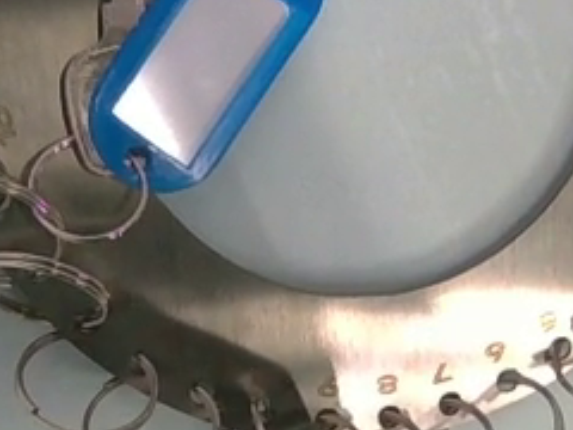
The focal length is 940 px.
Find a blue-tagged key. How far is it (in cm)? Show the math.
Position in the image: (232, 13)
Edges: (149, 8), (269, 90)
Span in the image = √((269 − 149)² + (90 − 8)²) = 145 px
Physical span ≈ 2.3 cm
Distance from the camera = focal length × physical span / span in the image = 940 × 2.3 / 145 = 14.9 cm
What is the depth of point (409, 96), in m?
0.163
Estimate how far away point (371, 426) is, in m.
0.177
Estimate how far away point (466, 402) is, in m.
0.179
